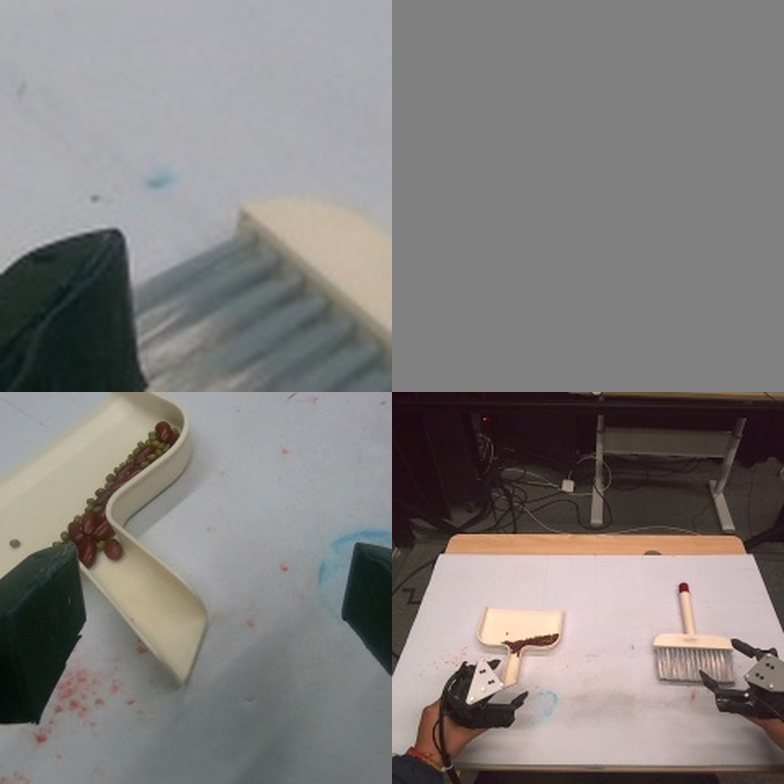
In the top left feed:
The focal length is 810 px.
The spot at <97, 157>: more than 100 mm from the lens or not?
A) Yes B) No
A
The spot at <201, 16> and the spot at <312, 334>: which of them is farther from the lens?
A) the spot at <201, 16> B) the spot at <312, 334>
A
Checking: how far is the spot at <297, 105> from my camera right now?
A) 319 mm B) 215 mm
A
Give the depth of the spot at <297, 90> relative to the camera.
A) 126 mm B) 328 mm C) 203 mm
B
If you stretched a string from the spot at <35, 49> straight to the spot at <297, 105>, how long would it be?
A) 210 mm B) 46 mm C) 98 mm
C
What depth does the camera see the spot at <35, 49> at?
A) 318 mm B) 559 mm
A
